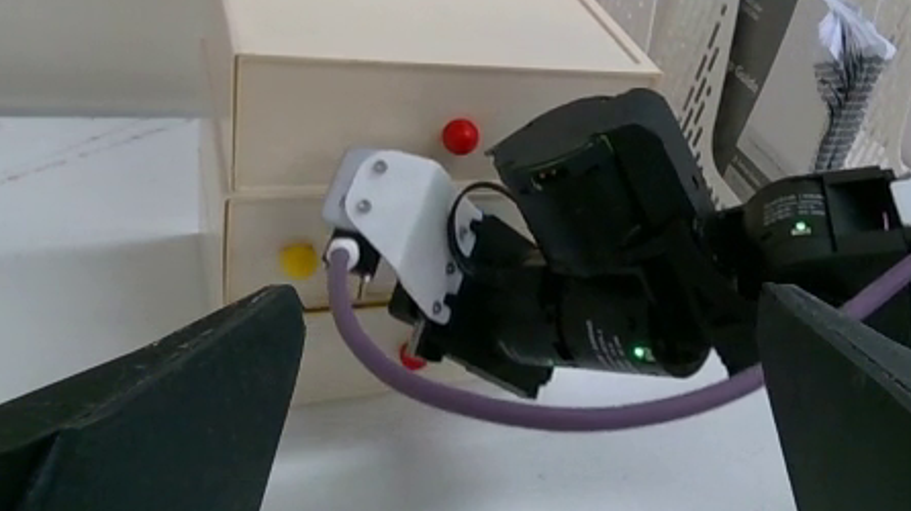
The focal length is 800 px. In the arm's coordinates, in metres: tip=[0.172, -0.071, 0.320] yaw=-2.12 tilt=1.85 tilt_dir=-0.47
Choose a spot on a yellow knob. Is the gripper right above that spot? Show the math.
Yellow knob: pixel (297, 258)
Going straight down, the gripper lands: below the picture
Gap right in the picture: about -0.087 m
Gap up in the picture: about 0.224 m
Picture right, in the arm's axes = (cos(yaw), sin(yaw)) = (cos(-2.12), sin(-2.12)) = (-0.522, -0.853)
Picture up, in the arm's axes = (-sin(yaw), cos(yaw)) = (0.853, -0.522)
Move = gap right * picture right + gap up * picture up = -0.087 * (-0.522, -0.853) + 0.224 * (0.853, -0.522) = (0.236, -0.043) m
New position = tip + move = (0.172, -0.071) + (0.236, -0.043) = (0.408, -0.114) m
Length of the move = sqrt(0.236^2 + (-0.043)^2) = 0.240 m
Lined up (within 0.02 m)? 0.240 >= 0.02, so no
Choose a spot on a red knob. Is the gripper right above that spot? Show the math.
Red knob: pixel (460, 135)
Going straight down, the gripper lands: below the picture
Gap right in the picture: about -0.016 m
Gap up in the picture: about 0.248 m
Picture right, in the arm's axes = (cos(yaw), sin(yaw)) = (cos(-2.12), sin(-2.12)) = (-0.522, -0.853)
Picture up, in the arm's axes = (-sin(yaw), cos(yaw)) = (0.853, -0.522)
Move = gap right * picture right + gap up * picture up = -0.016 * (-0.522, -0.853) + 0.248 * (0.853, -0.522) = (0.220, -0.116) m
New position = tip + move = (0.172, -0.071) + (0.220, -0.116) = (0.392, -0.187) m
Length of the move = sqrt(0.220^2 + (-0.116)^2) = 0.249 m
Lined up (within 0.02 m)? 0.249 >= 0.02, so no
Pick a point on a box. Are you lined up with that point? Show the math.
Box: pixel (348, 39)
Going straight down, the gripper lands: below the picture
Gap right in the picture: about -0.079 m
Gap up in the picture: about 0.251 m
Picture right, in the arm's axes = (cos(yaw), sin(yaw)) = (cos(-2.12), sin(-2.12)) = (-0.522, -0.853)
Picture up, in the arm's axes = (-sin(yaw), cos(yaw)) = (0.853, -0.522)
Move = gap right * picture right + gap up * picture up = -0.079 * (-0.522, -0.853) + 0.251 * (0.853, -0.522) = (0.255, -0.064) m
New position = tip + move = (0.172, -0.071) + (0.255, -0.064) = (0.427, -0.135) m
Length of the move = sqrt(0.255^2 + (-0.064)^2) = 0.263 m
Lined up (within 0.02 m)? 0.263 >= 0.02, so no
